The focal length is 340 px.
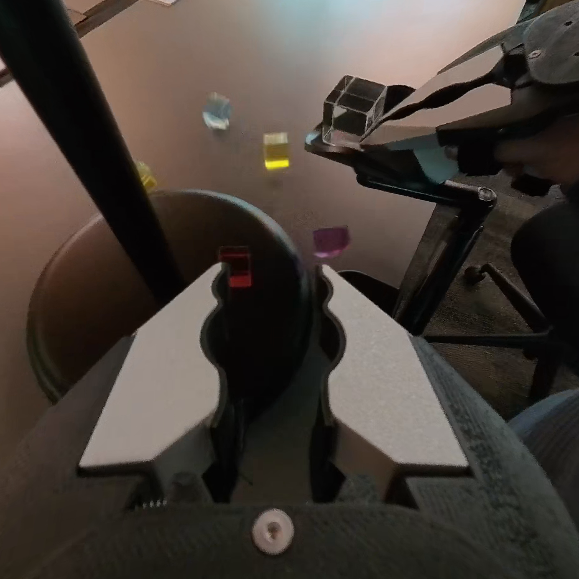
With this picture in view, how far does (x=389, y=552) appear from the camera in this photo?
1.85 inches

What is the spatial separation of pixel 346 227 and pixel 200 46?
0.387 meters

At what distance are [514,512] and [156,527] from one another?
5.8 cm

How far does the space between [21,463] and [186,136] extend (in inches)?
16.82

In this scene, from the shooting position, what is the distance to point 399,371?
0.275 feet

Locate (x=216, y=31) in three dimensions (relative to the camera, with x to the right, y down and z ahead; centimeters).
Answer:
(-11.4, -39.7, 53.5)

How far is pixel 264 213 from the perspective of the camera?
365mm

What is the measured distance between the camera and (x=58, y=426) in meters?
0.066

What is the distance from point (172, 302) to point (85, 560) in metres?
0.070

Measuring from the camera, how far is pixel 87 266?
0.935ft

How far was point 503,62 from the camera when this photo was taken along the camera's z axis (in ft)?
0.749

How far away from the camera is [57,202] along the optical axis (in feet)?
1.174

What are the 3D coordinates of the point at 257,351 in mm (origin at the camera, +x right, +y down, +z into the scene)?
(-25, 50, 262)

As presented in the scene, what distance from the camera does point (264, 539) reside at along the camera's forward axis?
0.049 metres

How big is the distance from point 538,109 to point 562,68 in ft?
0.077

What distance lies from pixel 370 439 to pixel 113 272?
276 millimetres

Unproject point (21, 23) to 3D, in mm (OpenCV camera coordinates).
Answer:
(-87, -86, 110)

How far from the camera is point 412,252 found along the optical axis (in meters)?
0.350
